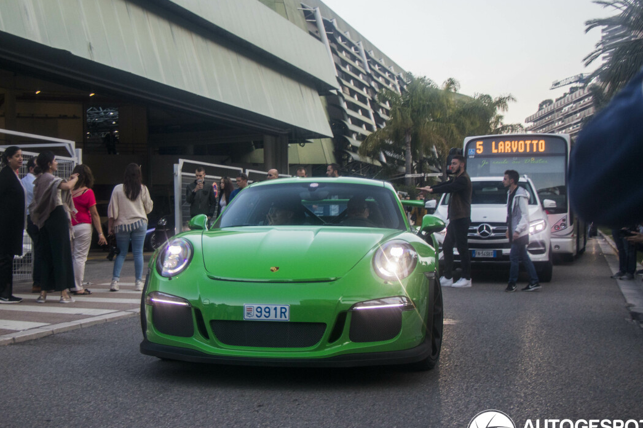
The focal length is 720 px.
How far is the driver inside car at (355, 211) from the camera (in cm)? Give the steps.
Opposite edges: (341, 224), (375, 224)
True size: about 27.5 cm
Apparent size = 375 - 341 = 34 px
Distance from the camera = focal length * true size / apparent size = 720 * 27.5 / 34 = 582.4 cm
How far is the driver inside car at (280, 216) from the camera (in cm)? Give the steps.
Opposite edges: (266, 214), (294, 214)
True size: about 21.9 cm
Apparent size = 294 - 266 = 28 px
Distance from the camera = focal length * true size / apparent size = 720 * 21.9 / 28 = 563.1 cm
